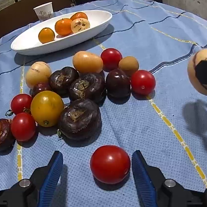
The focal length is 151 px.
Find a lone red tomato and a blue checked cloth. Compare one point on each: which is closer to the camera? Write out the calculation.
Lone red tomato: at (110, 164), depth ≈ 9.9 cm
Blue checked cloth: at (160, 36), depth ≈ 26.0 cm
Compare the depths: 9.9 < 26.0
Answer: lone red tomato
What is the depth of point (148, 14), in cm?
36.2
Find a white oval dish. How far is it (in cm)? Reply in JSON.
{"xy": [25, 45], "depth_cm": 32.1}
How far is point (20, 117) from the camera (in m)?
0.146
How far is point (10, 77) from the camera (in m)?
0.259
